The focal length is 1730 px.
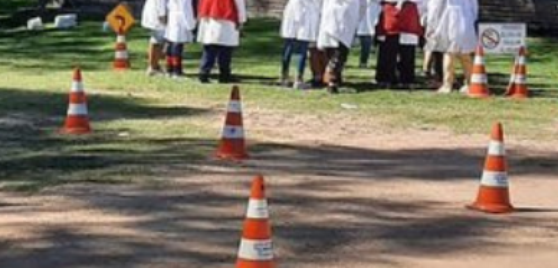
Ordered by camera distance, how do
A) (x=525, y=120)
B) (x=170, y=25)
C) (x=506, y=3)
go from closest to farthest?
(x=525, y=120) < (x=170, y=25) < (x=506, y=3)

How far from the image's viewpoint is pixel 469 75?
70.3 ft

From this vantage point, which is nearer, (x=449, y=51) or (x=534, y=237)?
(x=534, y=237)

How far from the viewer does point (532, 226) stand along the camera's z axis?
1186cm

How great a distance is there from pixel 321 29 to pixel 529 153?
5472 mm

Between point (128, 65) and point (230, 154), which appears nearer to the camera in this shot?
point (230, 154)

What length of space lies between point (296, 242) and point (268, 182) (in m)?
2.50

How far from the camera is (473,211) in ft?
40.7

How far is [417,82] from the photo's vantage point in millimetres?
22484

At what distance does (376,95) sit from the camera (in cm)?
2081

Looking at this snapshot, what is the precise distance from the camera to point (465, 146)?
53.2 feet

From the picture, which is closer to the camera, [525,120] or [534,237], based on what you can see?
[534,237]

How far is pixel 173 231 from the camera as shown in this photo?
37.5 ft

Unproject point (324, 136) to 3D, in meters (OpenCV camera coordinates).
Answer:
(0.44, 0.02, 16.91)

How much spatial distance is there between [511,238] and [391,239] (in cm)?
80

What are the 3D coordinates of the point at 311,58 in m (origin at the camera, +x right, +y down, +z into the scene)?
(0.41, -0.95, 21.64)

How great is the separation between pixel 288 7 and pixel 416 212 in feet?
31.2

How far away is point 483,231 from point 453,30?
370 inches

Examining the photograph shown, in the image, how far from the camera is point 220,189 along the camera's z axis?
13204 mm

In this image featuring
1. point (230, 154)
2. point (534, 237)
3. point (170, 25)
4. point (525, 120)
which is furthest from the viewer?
point (170, 25)

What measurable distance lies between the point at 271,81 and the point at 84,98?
243 inches

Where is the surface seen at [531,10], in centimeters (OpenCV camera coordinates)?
(487, -237, 3339)

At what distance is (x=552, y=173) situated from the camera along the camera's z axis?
14520 mm
